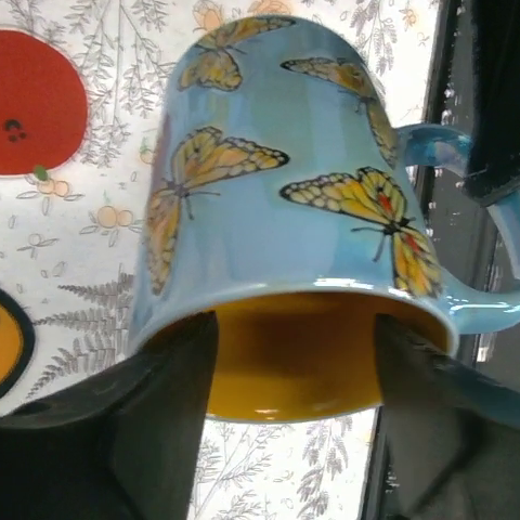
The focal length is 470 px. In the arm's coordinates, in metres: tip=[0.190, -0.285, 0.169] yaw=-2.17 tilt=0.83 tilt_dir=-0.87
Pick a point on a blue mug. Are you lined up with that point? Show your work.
Blue mug: at (286, 244)
Where the gripper would land, going straight down: (282, 315)
Error right in the picture ~ -0.014 m
Error up in the picture ~ 0.026 m
Picture right, in the arm's axes = (cos(yaw), sin(yaw)) = (cos(-2.17), sin(-2.17)) = (-0.564, -0.826)
Picture up, in the arm's axes = (-sin(yaw), cos(yaw)) = (0.826, -0.564)
Move = error right * picture right + error up * picture up = -0.014 * (-0.564, -0.826) + 0.026 * (0.826, -0.564) = (0.029, -0.003) m
New position = tip + move = (0.190, -0.285) + (0.029, -0.003) = (0.219, -0.288) m
Distance to move = sqrt(0.029**2 + (-0.003)**2) = 0.029 m
Lined up (within 0.02 m)? 0.029 >= 0.02, so no
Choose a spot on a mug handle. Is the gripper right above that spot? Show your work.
Mug handle: at (484, 311)
Where the gripper would land, going straight down: (282, 315)
Error right in the picture ~ 0.049 m
Error up in the picture ~ 0.007 m
Picture right, in the arm's axes = (cos(yaw), sin(yaw)) = (cos(-2.17), sin(-2.17)) = (-0.564, -0.826)
Picture up, in the arm's axes = (-sin(yaw), cos(yaw)) = (0.826, -0.564)
Move = error right * picture right + error up * picture up = 0.049 * (-0.564, -0.826) + 0.007 * (0.826, -0.564) = (-0.022, -0.044) m
New position = tip + move = (0.190, -0.285) + (-0.022, -0.044) = (0.168, -0.329) m
Distance to move = sqrt((-0.022)**2 + (-0.044)**2) = 0.049 m
Lined up (within 0.02 m)? 0.049 >= 0.02, so no
